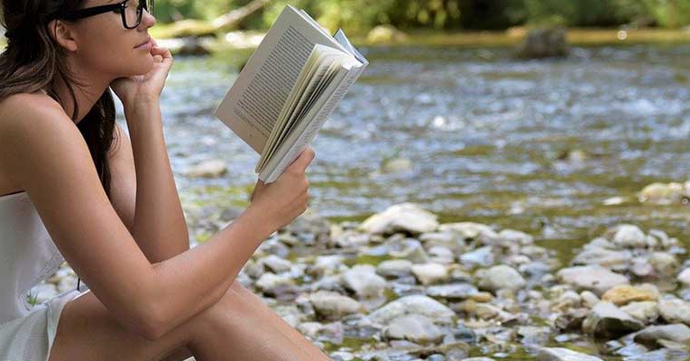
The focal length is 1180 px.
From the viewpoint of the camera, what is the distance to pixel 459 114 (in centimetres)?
977

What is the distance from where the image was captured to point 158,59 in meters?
2.58

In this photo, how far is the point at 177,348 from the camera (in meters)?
2.30

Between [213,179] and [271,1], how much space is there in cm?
1779

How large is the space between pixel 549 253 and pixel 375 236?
819 millimetres

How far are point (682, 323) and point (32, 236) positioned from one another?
237 centimetres

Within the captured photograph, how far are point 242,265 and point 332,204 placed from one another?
165 inches

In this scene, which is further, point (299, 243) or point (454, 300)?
point (299, 243)

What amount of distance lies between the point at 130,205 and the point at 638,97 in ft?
26.7

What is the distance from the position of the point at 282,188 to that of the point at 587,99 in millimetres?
8262

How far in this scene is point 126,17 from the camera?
2.30 m

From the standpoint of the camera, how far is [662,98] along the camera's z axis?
10.0m

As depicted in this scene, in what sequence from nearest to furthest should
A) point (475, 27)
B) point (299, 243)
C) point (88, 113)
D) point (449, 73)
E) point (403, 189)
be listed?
point (88, 113), point (299, 243), point (403, 189), point (449, 73), point (475, 27)

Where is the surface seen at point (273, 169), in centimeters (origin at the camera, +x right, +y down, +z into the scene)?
(-14, -2, 228)

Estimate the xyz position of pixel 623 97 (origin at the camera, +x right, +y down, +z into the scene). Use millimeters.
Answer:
(2369, -705, 10215)

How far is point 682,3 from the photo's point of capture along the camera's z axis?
18.8 metres

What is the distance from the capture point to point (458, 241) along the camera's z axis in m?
5.26

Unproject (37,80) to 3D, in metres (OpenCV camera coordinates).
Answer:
(-0.59, -0.19, 2.24)

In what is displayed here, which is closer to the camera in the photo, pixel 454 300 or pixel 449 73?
pixel 454 300

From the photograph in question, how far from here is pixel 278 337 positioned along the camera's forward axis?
2.29m

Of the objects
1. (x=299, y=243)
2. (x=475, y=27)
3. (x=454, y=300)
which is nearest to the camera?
(x=454, y=300)

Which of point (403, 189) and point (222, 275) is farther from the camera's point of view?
point (403, 189)

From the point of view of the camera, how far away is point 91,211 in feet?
6.90
